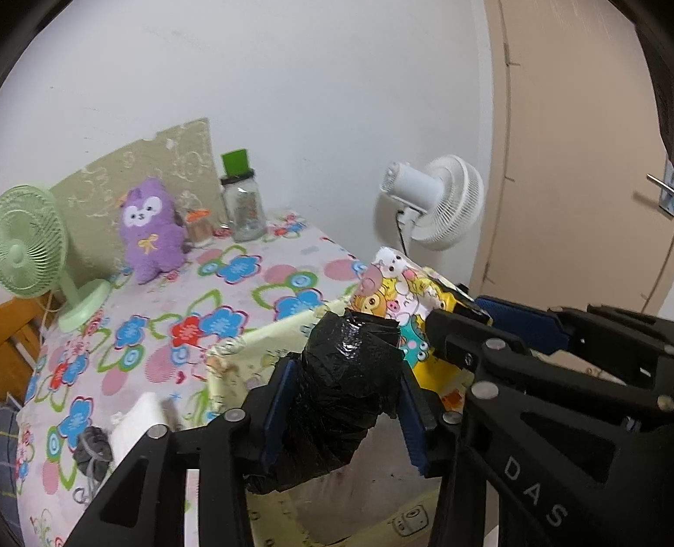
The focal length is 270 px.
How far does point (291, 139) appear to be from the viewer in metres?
0.609

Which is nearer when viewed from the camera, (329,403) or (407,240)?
(329,403)

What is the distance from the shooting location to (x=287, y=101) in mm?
554

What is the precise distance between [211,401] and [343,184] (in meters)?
0.701

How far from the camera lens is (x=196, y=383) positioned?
251 millimetres

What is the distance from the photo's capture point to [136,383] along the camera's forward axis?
0.805ft

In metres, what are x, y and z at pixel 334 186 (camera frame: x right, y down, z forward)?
(-0.006, -0.245, 0.731)

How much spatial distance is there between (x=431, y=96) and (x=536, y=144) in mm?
430

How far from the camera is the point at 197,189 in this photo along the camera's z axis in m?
0.550

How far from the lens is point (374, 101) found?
65.4 centimetres

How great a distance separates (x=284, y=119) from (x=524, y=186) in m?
0.896

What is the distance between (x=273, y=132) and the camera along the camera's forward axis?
580mm

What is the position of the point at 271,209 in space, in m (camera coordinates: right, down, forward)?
(-0.169, -0.168, 0.672)

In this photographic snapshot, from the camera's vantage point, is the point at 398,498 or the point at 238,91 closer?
the point at 398,498

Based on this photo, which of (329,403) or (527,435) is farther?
(329,403)

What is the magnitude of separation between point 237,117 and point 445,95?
0.701 meters

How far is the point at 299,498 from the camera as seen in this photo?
0.146 meters

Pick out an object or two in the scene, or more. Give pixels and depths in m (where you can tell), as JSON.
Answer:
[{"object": "purple plush toy", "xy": [150, 231], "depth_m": 0.430}, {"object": "flowered cloth", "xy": [233, 288], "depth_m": 0.395}, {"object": "white packet", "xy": [137, 423], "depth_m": 0.162}, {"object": "small jar", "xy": [200, 225], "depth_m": 0.517}, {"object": "green desk fan", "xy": [28, 249]}, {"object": "green lid", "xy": [236, 163], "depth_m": 0.455}]
